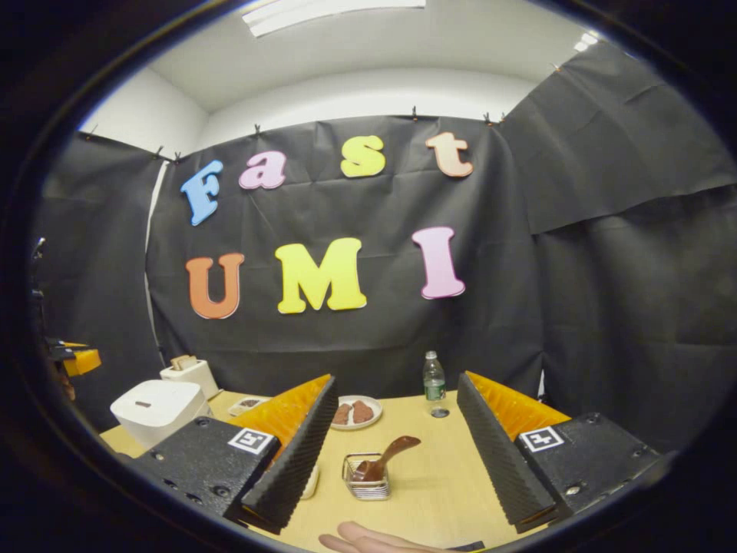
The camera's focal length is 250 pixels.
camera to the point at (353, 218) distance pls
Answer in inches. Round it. about 38 inches
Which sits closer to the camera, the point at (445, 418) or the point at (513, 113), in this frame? the point at (445, 418)
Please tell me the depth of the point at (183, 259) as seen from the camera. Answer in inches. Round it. about 37 inches
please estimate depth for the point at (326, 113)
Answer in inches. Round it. about 43 inches
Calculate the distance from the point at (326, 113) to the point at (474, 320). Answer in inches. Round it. about 56 inches
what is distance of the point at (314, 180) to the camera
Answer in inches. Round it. about 39 inches
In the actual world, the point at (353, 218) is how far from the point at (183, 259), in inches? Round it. about 34 inches
